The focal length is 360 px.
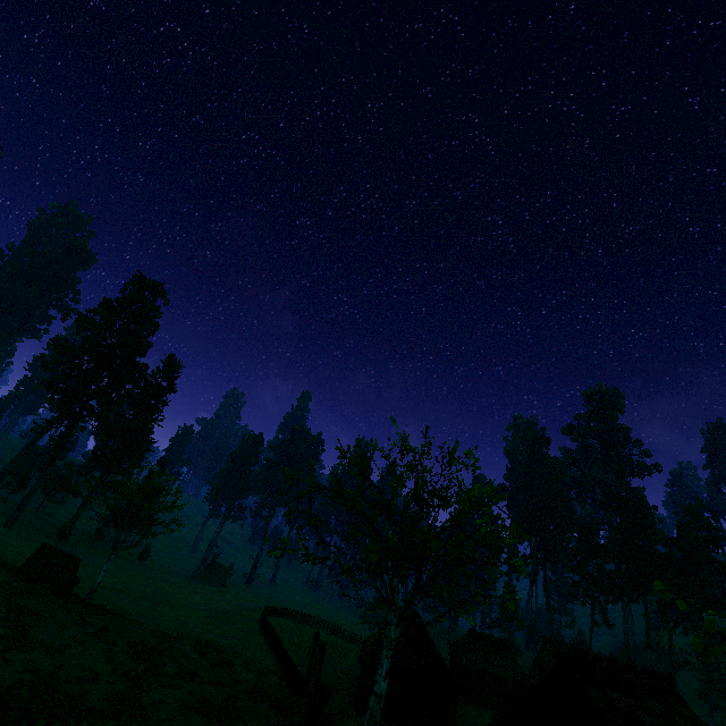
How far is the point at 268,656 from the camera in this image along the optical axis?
1289 inches

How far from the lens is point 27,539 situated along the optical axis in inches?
1724

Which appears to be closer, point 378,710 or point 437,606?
point 378,710

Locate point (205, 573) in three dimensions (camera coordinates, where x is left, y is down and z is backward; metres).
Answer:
(28.08, 37.61, -64.88)

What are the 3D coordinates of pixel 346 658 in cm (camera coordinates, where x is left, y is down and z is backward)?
(212, 3813, -4684)

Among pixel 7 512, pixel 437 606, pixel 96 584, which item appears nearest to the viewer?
pixel 96 584

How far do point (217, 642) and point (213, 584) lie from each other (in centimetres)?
3789

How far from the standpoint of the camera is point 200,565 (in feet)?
238

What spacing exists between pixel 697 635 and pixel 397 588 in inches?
715

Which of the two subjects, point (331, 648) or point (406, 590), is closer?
point (406, 590)

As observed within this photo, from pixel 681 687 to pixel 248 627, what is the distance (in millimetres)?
78152

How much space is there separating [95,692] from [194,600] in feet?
113

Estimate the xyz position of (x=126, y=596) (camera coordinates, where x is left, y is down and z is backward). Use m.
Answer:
(25.00, 24.64, -38.38)

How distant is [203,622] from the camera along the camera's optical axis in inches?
1494

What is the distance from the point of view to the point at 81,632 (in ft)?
73.2

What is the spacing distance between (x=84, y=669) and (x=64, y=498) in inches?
2824

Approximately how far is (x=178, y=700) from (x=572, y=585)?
6590cm

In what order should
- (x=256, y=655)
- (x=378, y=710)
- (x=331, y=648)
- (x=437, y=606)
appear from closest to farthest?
1. (x=378, y=710)
2. (x=256, y=655)
3. (x=331, y=648)
4. (x=437, y=606)

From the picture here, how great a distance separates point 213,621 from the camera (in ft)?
127

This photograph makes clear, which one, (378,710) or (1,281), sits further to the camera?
(1,281)

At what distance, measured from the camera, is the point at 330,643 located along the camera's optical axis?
157ft

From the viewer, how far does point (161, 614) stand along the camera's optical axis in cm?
3675

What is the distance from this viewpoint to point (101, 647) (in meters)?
21.6
